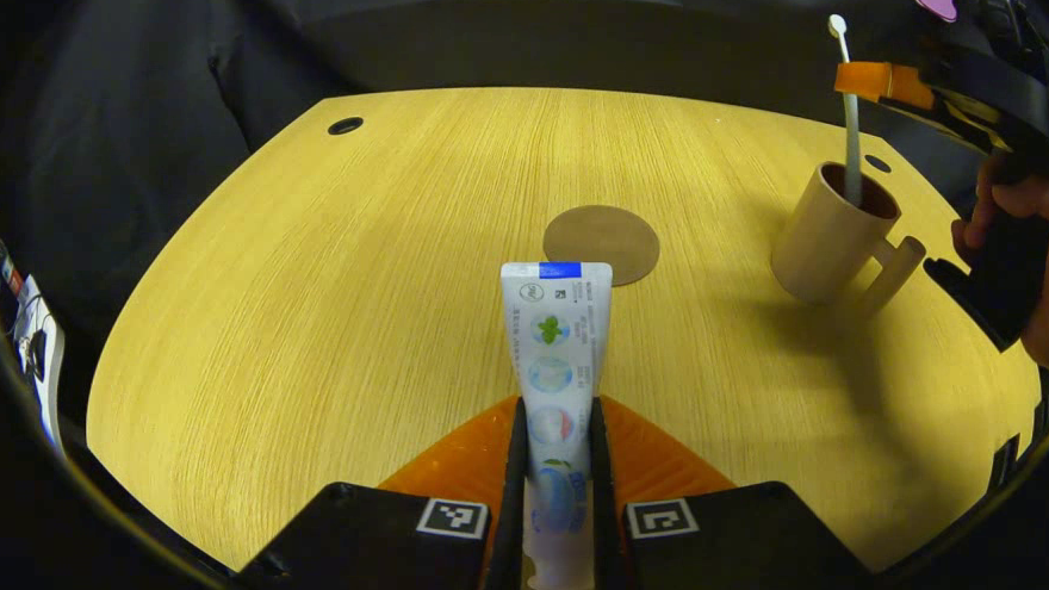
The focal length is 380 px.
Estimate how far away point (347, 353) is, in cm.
20.6
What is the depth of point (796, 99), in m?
0.49
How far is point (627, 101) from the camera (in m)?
0.48
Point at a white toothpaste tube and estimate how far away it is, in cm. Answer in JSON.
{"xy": [554, 293], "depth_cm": 12.6}
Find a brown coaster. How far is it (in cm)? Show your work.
Position in the image: (597, 234)
Edge pixels: (551, 221), (656, 262)
Span in the image = √((656 − 551)² + (262 − 221)²) = 113 px
True span ≈ 8.8 cm
Depth = focal length × true span / span in the image = 380 × 8.8 / 113 = 29.6 cm
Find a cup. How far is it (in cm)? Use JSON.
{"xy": [836, 231], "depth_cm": 20.6}
